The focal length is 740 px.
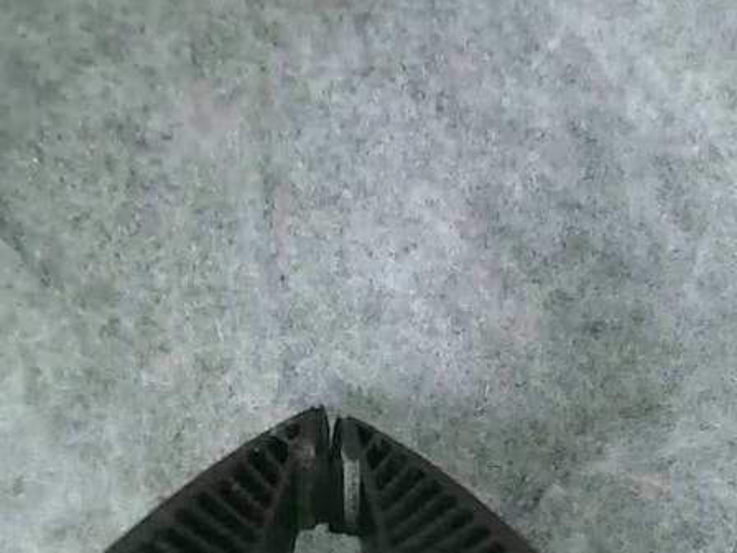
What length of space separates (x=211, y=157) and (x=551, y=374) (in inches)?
3.39

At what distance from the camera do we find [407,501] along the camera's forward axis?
0.11 meters

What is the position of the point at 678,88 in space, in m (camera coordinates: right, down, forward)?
(0.076, -0.046, 0.184)

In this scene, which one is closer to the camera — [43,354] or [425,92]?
[43,354]

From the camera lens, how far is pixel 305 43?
0.532ft

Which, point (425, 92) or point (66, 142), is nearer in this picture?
point (66, 142)

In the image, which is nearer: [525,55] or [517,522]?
[517,522]

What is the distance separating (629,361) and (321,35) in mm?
99

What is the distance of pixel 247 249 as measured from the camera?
151mm

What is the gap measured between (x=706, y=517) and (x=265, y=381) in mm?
104

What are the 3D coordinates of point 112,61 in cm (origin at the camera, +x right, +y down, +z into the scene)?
(-5.1, -4.2, 15.1)

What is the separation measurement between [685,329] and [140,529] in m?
0.13

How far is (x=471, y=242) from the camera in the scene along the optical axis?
0.16 metres

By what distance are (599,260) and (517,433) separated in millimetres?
45

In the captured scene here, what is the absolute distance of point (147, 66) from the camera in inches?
6.02

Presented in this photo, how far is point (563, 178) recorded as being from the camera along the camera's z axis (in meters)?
0.17

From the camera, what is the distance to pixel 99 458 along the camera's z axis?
13.6cm

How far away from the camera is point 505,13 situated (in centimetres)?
17.6

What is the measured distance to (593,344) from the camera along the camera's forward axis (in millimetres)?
166

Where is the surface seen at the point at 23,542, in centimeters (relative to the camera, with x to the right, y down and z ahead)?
(-6.1, 4.7, 13.0)
